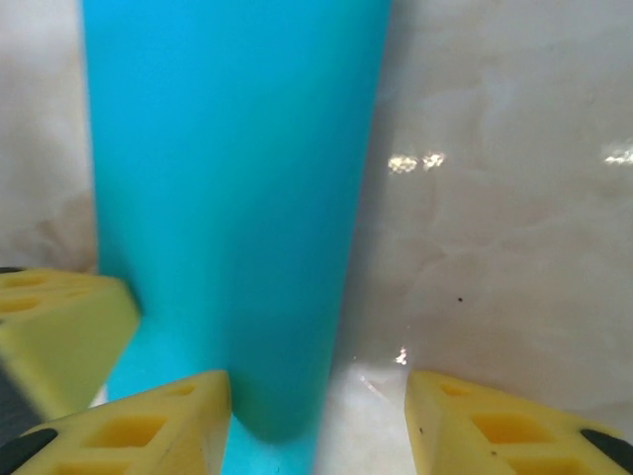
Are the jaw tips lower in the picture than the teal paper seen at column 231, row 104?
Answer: Yes.
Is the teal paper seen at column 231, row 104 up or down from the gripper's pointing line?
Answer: Shift up.
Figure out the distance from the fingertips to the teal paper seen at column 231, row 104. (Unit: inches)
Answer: 2.8 inches in a straight line.
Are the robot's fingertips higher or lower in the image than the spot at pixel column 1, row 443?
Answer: The robot's fingertips are higher in the image.
